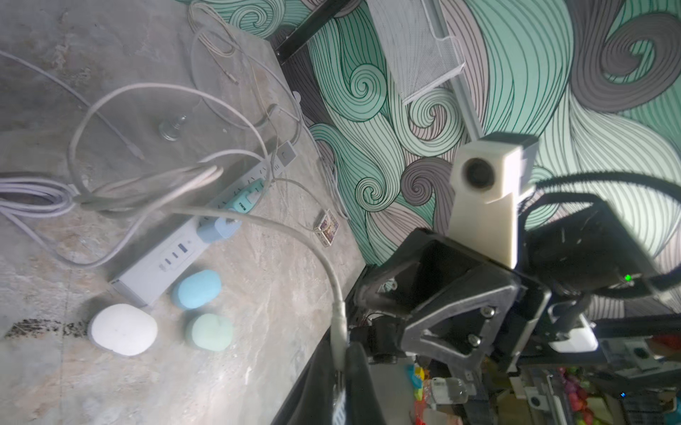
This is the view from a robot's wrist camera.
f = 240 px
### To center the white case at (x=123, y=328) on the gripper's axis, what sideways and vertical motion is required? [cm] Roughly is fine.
left: 22 centimeters; down: 12 centimeters

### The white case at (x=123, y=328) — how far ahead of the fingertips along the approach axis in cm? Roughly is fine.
11 centimeters

